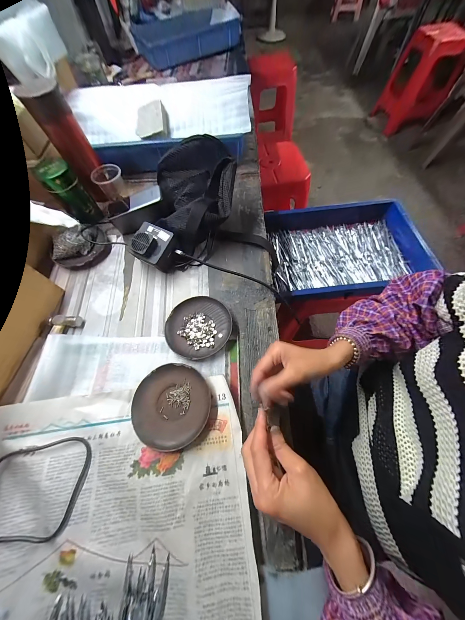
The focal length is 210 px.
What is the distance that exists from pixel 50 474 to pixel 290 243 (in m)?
0.693

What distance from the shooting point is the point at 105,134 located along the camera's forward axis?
1.682 feet

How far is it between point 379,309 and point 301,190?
0.696 m

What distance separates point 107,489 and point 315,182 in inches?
68.66

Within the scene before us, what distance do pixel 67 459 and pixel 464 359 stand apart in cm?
50.8

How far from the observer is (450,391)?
23.3 cm

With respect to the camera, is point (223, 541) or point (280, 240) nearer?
point (223, 541)

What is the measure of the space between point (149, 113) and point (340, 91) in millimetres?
2373

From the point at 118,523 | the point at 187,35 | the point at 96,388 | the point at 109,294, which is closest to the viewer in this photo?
the point at 118,523

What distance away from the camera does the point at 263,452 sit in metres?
0.224

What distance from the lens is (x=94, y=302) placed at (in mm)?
411

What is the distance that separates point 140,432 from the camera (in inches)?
11.77

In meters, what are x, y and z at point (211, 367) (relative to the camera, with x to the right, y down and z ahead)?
(-0.036, 0.095, 0.346)

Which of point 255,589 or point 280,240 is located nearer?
point 255,589

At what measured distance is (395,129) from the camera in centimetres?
155.0

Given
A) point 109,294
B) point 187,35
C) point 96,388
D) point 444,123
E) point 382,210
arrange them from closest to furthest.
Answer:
point 96,388 → point 109,294 → point 382,210 → point 187,35 → point 444,123

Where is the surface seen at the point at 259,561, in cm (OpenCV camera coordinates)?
(3.3, 30.1, 24.7)

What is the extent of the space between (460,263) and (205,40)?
1588mm

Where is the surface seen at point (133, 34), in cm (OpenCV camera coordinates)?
(-39.4, -110.0, 82.6)

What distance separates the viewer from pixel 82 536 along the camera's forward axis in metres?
0.259

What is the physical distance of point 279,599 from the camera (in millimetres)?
234

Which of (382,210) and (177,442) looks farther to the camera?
(382,210)

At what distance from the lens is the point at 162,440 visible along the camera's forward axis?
0.975 ft
